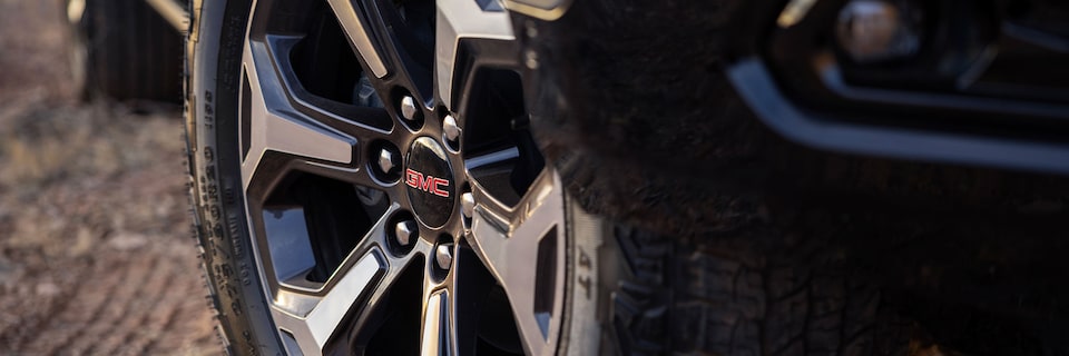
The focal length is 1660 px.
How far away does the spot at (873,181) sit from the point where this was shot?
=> About 43.5 inches.
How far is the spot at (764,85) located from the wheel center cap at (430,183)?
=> About 18.1 inches.
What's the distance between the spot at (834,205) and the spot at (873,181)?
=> About 1.2 inches.
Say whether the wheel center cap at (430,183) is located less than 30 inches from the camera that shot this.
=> No.
